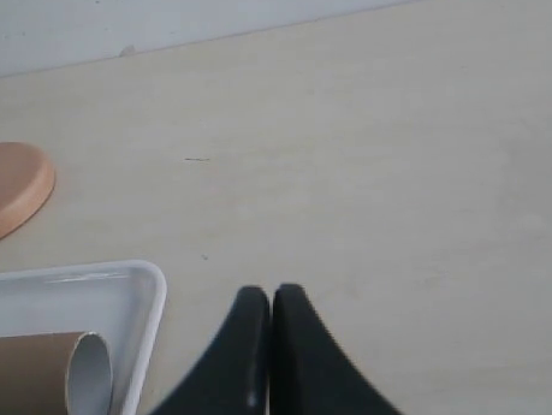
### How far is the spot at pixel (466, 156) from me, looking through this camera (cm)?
The spot at pixel (466, 156) sits about 42.5 cm away.

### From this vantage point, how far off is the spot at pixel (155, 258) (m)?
Close to 0.409 m.

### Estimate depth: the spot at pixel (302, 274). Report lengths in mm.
370 mm or so.

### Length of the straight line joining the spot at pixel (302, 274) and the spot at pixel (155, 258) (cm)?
Approximately 10.7 cm.

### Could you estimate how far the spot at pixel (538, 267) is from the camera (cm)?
Close to 33.8 cm.

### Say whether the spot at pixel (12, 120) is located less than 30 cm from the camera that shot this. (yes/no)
No.

